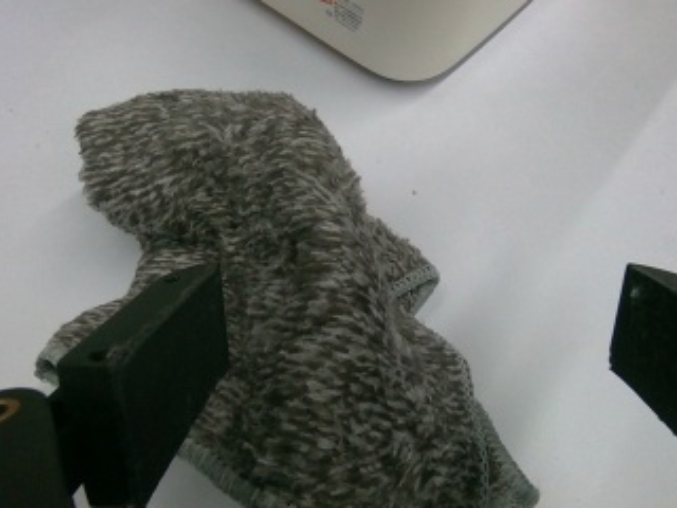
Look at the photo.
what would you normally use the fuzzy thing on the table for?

it's normally used for wiping or drying surfaces.

Quick one: depth of the surface at (601, 350)? (Unit: inches)

6.9 inches

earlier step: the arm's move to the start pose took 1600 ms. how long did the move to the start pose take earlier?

it took 1600 ms.

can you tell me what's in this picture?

a crumpled grey-brown fuzzy cloth lies on a white surface between two black gripper jaws, with the rounded corner of a pale object at the top.

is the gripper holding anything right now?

no, the jaws are open

For the cloth at (293, 307) and the surface at (661, 473), whose distance to the camera is larger?

The surface at (661, 473)

